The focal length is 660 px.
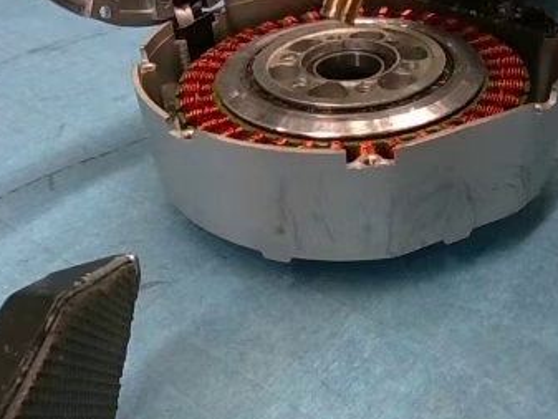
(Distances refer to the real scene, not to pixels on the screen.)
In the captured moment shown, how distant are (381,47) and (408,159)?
0.043 metres

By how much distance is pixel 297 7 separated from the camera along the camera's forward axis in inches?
7.00

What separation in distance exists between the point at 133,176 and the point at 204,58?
37 millimetres

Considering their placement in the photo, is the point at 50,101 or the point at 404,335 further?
the point at 50,101

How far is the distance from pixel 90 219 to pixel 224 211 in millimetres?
46

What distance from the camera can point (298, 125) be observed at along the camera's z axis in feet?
0.403

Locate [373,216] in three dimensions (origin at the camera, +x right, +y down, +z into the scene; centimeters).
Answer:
(1.7, 0.1, 11.6)

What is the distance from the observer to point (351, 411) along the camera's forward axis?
10.5 centimetres

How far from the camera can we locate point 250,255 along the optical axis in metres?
0.140

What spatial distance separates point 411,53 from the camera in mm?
141

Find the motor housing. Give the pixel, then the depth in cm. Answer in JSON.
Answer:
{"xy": [350, 151], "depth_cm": 11.7}

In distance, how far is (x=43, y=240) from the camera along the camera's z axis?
0.496 ft

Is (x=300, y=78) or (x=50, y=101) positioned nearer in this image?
(x=300, y=78)

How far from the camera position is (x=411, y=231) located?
0.120 m

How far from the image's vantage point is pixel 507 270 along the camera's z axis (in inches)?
5.04

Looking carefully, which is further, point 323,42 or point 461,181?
point 323,42

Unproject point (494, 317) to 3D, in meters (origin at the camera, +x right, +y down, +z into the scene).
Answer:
(0.040, 0.020, 0.118)
